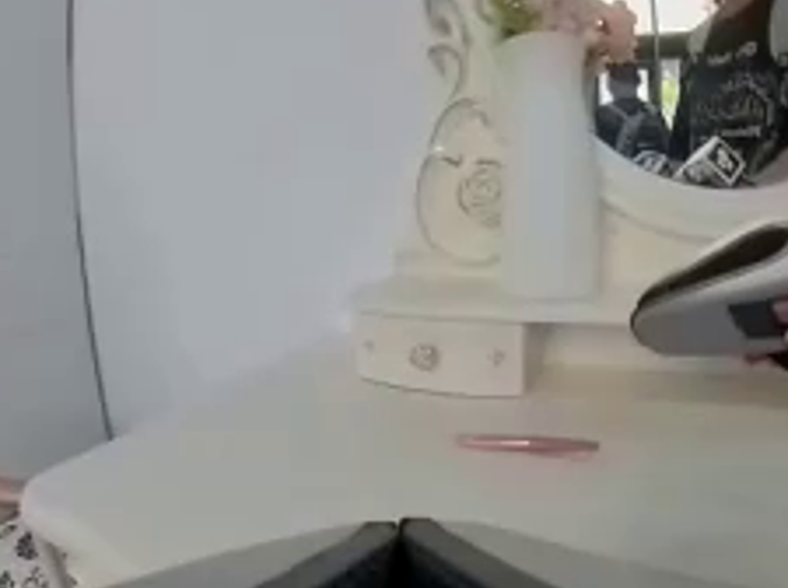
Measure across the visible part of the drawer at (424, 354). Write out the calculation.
True size: about 16.4 cm
Edge pixels: (356, 350), (524, 361)
Size in pixels = sqrt((524 - 356)^2 + (361 - 350)^2) = 168 px
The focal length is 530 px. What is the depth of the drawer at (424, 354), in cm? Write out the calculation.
Depth = focal length * true size / size in pixels = 530 * 16.4 / 168 = 51.7 cm
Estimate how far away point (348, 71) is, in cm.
63.6
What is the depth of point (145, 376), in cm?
92.2
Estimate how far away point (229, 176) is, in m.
0.749
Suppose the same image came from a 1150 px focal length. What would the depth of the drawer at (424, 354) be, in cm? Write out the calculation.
Depth = focal length * true size / size in pixels = 1150 * 16.4 / 168 = 112.3 cm
